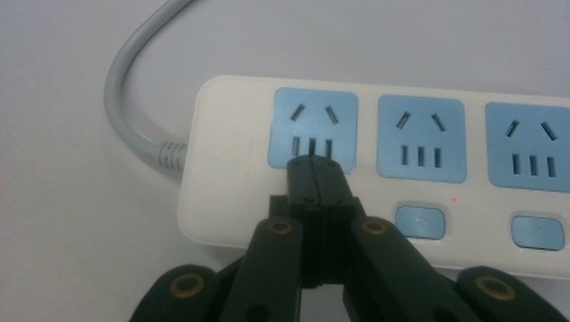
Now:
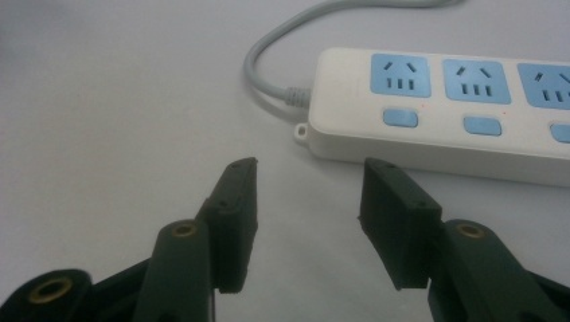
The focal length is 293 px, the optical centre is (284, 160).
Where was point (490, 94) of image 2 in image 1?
[438, 164]
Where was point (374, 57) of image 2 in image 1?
[279, 94]
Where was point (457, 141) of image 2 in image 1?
hidden
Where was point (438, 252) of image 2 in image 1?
on the gripper
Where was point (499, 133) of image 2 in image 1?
[441, 235]
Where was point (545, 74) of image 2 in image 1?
[521, 123]
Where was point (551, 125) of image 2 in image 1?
[514, 218]
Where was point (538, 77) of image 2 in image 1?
[511, 128]
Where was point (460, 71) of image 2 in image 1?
[402, 121]
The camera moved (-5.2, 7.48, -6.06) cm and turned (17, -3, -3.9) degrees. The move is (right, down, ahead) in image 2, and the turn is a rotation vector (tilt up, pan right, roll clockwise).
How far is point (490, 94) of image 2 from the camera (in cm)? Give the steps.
Match in image 1: (438, 164)
Lens distortion: small
Without the rotation = (438, 164) rotated by (-17, 3, 3.9) degrees = (464, 268)
Shift in y = 268 − 94 = 174 px
Pixels from centre = 268 − 160 = 108 px
Depth = (focal length × move down − pixels from centre × move ahead) ÷ shift = (293 × 7.48 − 108 × (-6.06)) ÷ 174 = (2191.64 − (-654.48)) ÷ 174 = 2846.12 ÷ 174 = 16.4 cm
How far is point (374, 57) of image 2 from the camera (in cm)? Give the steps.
Match in image 1: (279, 94)
Lens distortion: small
Without the rotation = (279, 94) rotated by (-17, 3, 3.9) degrees = (296, 182)
Shift in y = 182 − 57 = 125 px
Pixels from centre = 182 − 160 = 22 px
Depth = (focal length × move down − pixels from centre × move ahead) ÷ shift = (293 × 7.48 − 22 × (-6.06)) ÷ 125 = (2191.64 − (-133.32)) ÷ 125 = 2324.96 ÷ 125 = 18.6 cm
